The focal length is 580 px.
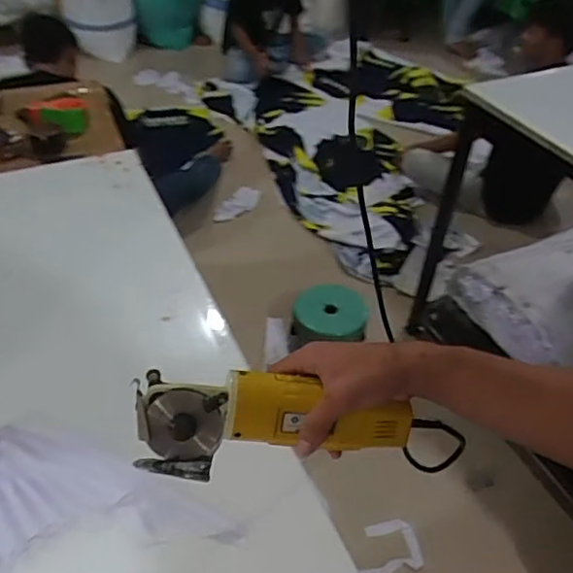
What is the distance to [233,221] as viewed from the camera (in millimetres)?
2313

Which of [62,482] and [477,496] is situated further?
[477,496]

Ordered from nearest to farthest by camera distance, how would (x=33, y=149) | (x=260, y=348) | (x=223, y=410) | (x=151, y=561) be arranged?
(x=223, y=410) < (x=151, y=561) < (x=33, y=149) < (x=260, y=348)

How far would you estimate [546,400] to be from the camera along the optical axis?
1.591 feet

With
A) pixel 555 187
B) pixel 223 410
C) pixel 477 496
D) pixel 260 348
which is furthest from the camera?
pixel 555 187

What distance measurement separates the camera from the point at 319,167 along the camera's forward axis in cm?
254.3

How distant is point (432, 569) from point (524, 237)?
4.364 ft

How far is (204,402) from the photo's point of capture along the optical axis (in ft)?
1.62

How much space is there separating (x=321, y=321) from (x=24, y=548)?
120.4 centimetres

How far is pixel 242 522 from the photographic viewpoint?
620 millimetres

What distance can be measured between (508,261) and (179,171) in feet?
4.15

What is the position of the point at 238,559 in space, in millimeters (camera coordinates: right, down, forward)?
(-49, 281, 600)

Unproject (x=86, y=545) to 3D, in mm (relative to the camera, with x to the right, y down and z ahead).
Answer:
(-205, 265, 599)

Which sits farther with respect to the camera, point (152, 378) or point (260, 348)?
point (260, 348)

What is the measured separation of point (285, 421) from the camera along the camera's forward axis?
1.651ft

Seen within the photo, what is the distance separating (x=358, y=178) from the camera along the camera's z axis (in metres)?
2.44

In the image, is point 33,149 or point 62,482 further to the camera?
point 33,149

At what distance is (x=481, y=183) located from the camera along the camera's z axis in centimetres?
218.3

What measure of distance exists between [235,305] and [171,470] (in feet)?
4.77

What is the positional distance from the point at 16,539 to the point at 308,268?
5.054 ft

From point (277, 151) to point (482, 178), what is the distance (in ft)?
3.28

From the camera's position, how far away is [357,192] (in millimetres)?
2344

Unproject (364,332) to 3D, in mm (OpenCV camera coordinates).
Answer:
(239, 141, 1781)
